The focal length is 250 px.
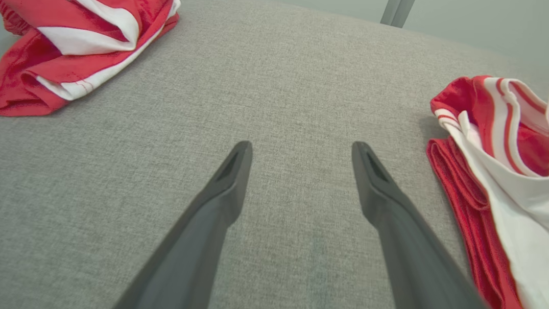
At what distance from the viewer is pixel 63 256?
0.437ft

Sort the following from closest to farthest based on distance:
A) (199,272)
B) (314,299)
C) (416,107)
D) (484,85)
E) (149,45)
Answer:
1. (199,272)
2. (314,299)
3. (484,85)
4. (416,107)
5. (149,45)

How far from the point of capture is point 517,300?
0.13 meters

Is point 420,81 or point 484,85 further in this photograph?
point 420,81

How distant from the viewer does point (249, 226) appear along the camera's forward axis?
5.79 inches

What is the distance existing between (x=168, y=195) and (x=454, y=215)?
0.585 feet

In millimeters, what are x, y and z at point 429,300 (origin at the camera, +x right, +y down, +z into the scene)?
(33, 31, 51)

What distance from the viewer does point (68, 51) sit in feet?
0.65

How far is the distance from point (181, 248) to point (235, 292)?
0.08 metres

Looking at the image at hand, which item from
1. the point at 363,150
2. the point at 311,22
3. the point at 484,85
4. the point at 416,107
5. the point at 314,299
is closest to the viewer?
the point at 363,150

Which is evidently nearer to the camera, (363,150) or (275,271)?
(363,150)

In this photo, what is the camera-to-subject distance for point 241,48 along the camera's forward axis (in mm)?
252

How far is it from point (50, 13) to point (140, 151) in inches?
5.76

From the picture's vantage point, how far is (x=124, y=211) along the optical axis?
14.7 cm

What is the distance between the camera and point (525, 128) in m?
0.14

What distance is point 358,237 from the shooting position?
147 millimetres

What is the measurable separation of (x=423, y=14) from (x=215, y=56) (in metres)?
0.67

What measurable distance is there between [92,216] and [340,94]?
197 mm

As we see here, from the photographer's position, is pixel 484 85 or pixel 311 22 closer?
pixel 484 85

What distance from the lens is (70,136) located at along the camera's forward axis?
0.563 ft

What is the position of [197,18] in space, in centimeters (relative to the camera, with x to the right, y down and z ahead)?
(-9.1, -16.4, 29.2)

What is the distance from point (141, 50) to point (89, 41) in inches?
1.47

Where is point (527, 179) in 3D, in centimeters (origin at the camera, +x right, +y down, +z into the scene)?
(14.3, 1.5, 12.6)
